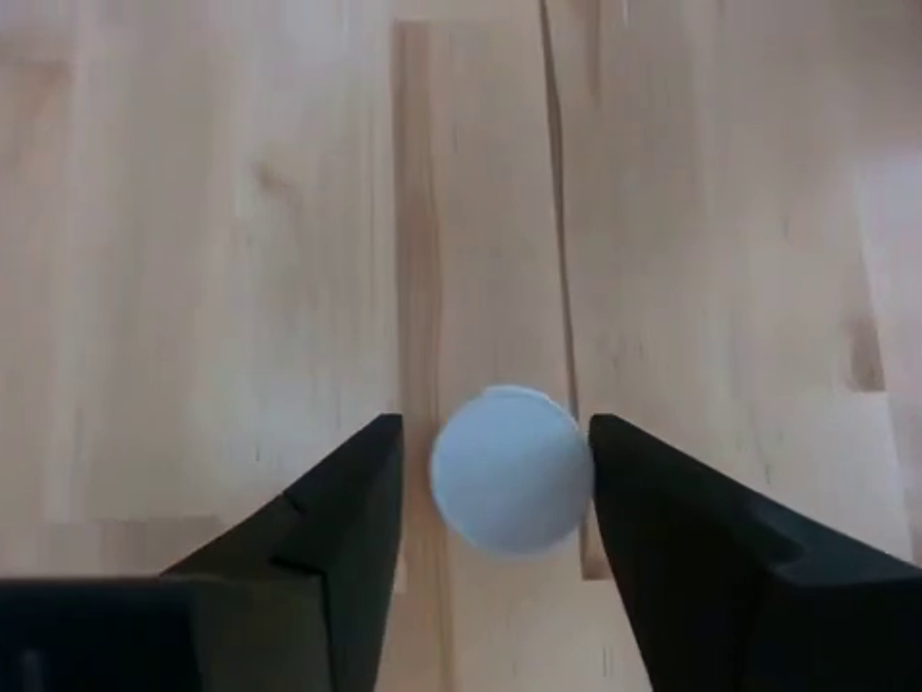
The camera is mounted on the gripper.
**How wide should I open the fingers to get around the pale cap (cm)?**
Maybe 2.6 cm.

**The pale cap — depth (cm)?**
10.2 cm.

